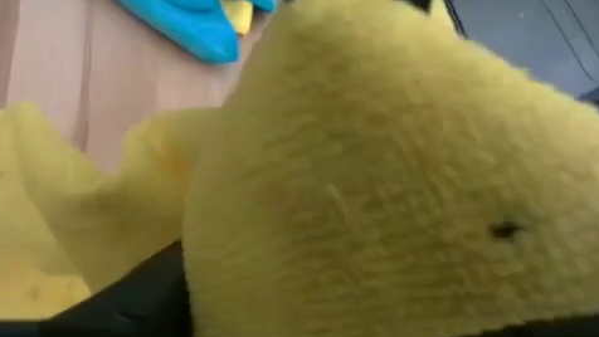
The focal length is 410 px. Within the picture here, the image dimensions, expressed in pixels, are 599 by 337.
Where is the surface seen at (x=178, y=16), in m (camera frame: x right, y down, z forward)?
(-0.097, -0.121, 0.317)

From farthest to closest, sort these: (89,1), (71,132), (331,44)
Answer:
1. (89,1)
2. (71,132)
3. (331,44)

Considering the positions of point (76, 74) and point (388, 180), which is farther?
point (76, 74)

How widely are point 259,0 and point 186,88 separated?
0.127m

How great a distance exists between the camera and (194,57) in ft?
1.091

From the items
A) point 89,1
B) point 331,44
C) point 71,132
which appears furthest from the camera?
point 89,1

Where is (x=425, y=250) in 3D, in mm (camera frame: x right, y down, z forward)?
(17, 11, 58)

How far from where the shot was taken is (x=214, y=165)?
69mm

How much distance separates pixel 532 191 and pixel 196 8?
337 millimetres

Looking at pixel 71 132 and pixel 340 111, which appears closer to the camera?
pixel 340 111

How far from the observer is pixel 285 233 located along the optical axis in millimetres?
63

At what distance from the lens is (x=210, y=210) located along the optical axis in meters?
0.069

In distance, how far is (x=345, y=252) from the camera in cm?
6.1

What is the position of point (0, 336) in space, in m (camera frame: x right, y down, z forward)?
(-0.026, 0.014, 0.032)

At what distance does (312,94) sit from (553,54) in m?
4.146

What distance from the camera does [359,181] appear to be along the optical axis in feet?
0.190

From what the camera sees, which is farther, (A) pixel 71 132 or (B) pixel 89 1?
(B) pixel 89 1

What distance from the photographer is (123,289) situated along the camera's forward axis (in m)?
0.065

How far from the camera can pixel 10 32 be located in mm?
251

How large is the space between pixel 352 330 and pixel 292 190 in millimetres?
24

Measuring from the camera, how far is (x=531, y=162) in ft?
0.173
